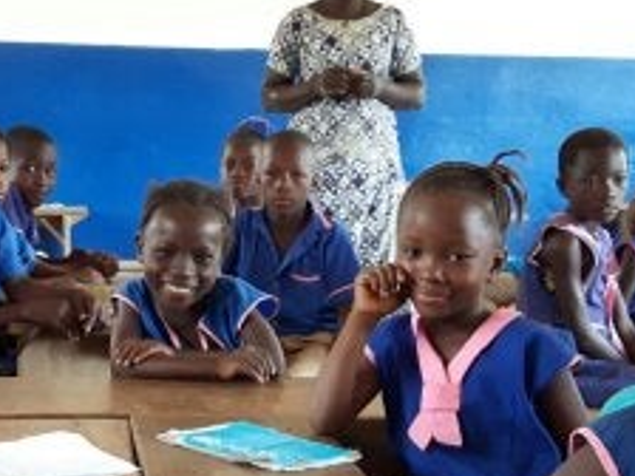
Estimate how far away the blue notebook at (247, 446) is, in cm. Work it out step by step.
Opposite edges: (159, 435), (360, 455)
Real span ≈ 28.5 cm
Span in pixels = √((360 − 159)² + (455 − 435)²) = 202 px
Focal length ≈ 1330 px
Depth = focal length × real span ÷ span in pixels = 1330 × 28.5 ÷ 202 = 187.6 cm
